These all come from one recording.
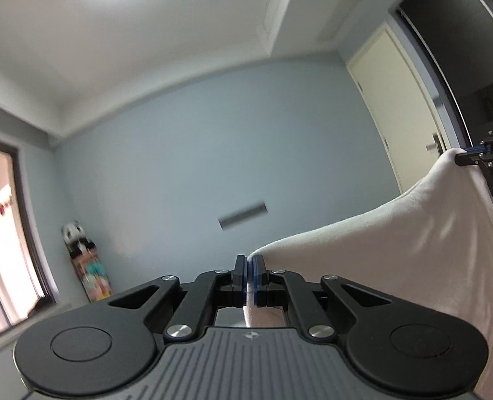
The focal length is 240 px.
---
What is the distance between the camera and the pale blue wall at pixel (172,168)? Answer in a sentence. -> The z-distance from the camera to the pale blue wall at pixel (172,168) is 6.8 feet.
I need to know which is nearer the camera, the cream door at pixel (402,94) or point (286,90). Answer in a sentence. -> Weighing the cream door at pixel (402,94) against point (286,90) for camera distance, the nearer is the cream door at pixel (402,94).
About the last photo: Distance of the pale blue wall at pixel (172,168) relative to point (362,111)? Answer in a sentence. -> The segment joining point (362,111) and the pale blue wall at pixel (172,168) has a length of 6.5 feet.
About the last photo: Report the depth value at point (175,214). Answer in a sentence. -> The camera sees point (175,214) at a depth of 6.7 feet.
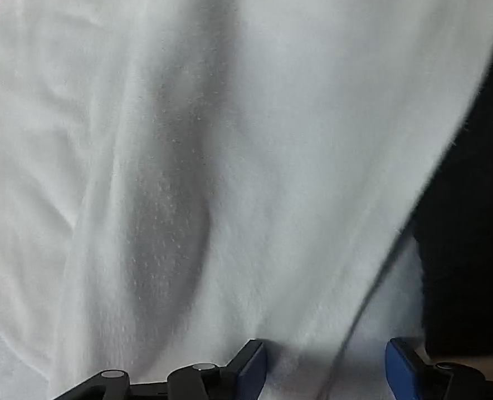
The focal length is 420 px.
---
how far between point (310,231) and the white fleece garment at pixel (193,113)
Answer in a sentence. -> The vector from point (310,231) to the white fleece garment at pixel (193,113) has a length of 0.2 feet.
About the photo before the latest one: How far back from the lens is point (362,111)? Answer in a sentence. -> The distance from the camera to point (362,111) is 7.2 feet.
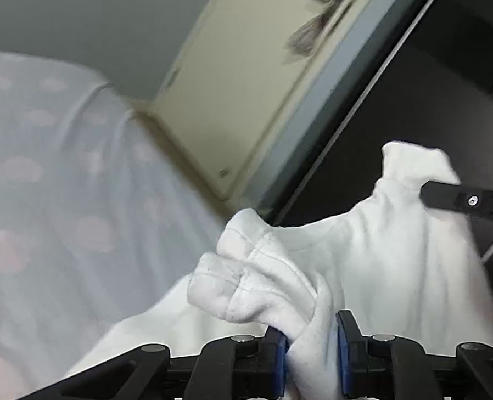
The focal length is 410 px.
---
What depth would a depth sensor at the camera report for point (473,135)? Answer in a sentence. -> Seen from the camera, point (473,135) lies at a depth of 4.1 feet.
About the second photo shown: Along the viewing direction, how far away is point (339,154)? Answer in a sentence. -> The distance from the camera to point (339,154) comes out to 0.5 feet.
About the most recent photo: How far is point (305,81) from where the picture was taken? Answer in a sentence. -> The z-distance from the camera to point (305,81) is 5.3 feet.
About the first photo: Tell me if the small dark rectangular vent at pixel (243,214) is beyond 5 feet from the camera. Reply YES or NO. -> YES
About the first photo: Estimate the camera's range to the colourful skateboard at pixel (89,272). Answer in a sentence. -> Relative to the camera, the colourful skateboard at pixel (89,272) sits at a depth of 5.8 feet.
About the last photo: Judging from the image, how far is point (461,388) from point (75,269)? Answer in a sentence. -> Point (461,388) and point (75,269) are 1.6 feet apart.
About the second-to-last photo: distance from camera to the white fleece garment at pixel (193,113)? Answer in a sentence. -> The camera is separated from the white fleece garment at pixel (193,113) by 0.5 feet.
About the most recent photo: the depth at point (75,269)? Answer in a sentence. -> Point (75,269) appears at a camera distance of 1.6 feet.
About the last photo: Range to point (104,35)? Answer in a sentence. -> The camera sees point (104,35) at a depth of 5.8 feet.
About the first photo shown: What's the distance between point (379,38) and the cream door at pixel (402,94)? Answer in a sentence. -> Between point (379,38) and the cream door at pixel (402,94), the distance is 1.8 feet.
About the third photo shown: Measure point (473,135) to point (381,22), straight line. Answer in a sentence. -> A string stretched from point (473,135) to point (381,22) would measure 1.8 feet.
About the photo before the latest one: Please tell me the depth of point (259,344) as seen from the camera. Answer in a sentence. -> The estimated depth of point (259,344) from the camera is 0.4 feet.
